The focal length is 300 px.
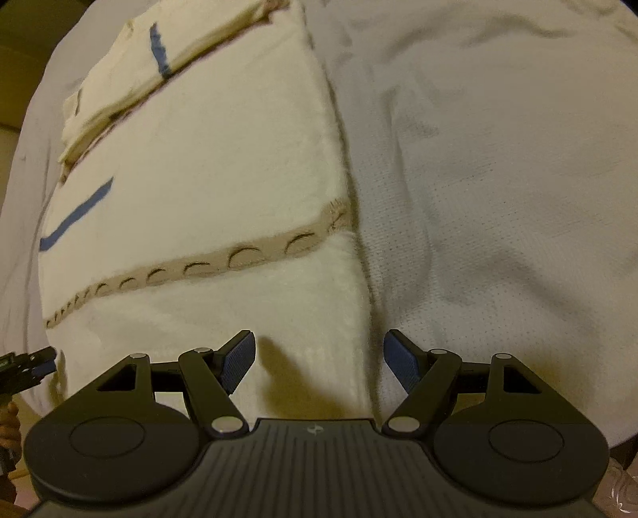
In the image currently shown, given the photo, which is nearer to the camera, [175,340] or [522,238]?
[522,238]

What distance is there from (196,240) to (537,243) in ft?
0.664

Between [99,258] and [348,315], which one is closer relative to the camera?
[348,315]

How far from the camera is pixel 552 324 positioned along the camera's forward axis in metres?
0.115

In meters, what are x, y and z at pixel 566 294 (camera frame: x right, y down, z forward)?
(0.122, 0.011, 0.111)

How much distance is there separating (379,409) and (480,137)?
15.7 cm

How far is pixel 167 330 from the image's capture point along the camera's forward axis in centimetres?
19.1

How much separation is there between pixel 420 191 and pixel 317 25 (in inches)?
7.02

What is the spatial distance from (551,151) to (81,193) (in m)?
0.463

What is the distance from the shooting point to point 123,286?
0.208m

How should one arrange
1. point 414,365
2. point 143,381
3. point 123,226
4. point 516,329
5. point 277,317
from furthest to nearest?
point 123,226 → point 277,317 → point 516,329 → point 414,365 → point 143,381

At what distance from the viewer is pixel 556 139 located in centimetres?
11.6

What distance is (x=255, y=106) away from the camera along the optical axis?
0.609ft

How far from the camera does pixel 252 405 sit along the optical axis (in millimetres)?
167

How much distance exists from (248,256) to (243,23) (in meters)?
0.246

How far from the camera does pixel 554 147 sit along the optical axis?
11.6 cm

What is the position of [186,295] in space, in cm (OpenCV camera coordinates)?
(-9.1, 1.5, 18.7)

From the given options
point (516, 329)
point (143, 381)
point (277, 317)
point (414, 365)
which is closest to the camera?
point (143, 381)

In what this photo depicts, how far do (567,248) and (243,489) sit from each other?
16.3 centimetres

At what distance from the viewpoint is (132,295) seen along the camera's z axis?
20.3cm

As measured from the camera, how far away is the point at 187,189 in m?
0.197

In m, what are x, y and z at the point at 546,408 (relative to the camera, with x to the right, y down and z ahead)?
(0.056, 0.034, 0.053)

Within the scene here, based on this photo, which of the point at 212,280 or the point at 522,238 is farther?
the point at 212,280
